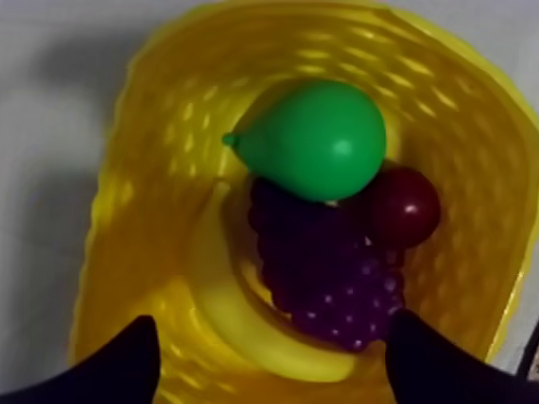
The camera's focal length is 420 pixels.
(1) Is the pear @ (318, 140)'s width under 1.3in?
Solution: No.
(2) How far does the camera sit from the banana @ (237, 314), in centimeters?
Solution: The distance between the lens and the banana @ (237, 314) is 23.7cm.
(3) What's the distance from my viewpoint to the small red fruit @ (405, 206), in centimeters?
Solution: The range from the camera to the small red fruit @ (405, 206) is 21.6cm.
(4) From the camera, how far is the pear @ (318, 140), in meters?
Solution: The pear @ (318, 140) has a depth from the camera of 0.197m.
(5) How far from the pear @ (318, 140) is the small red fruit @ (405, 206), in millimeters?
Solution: From the small red fruit @ (405, 206) to the pear @ (318, 140) it is 62mm.
